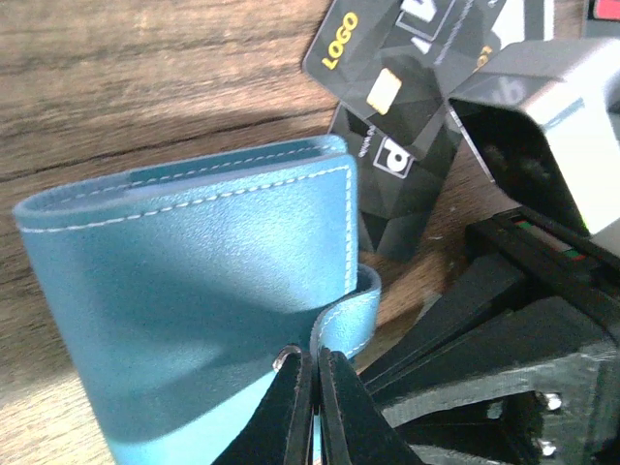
What's the sideways correction so the jaws line up with the card holder located at <181, 270>?
Left: 2.9 cm
How far to the left or right of where the gripper is pointing is the black VIP credit card located at <394, 121>?
Right: 2.5 cm
How far is the black VIP credit card located at <394, 121> beyond where the jaws currently end, along the gripper axis?
5.3 cm
